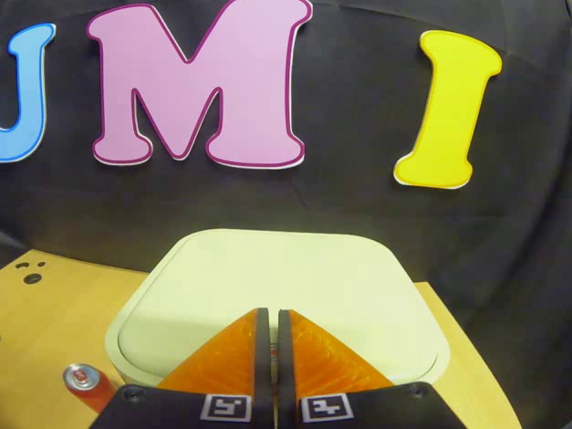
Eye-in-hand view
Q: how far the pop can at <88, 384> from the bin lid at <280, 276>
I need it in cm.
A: About 28.7 centimetres apart.
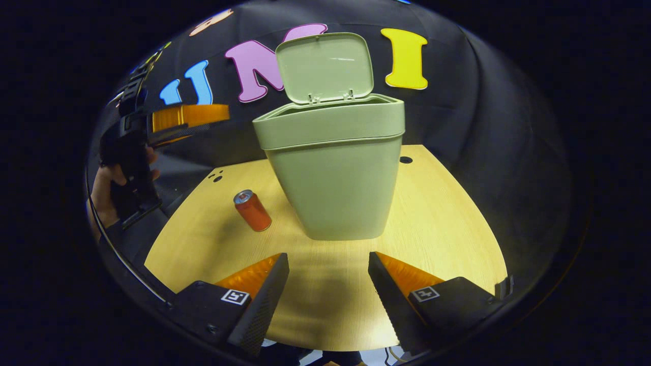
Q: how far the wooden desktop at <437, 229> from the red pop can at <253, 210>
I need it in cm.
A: About 42.5 centimetres apart.
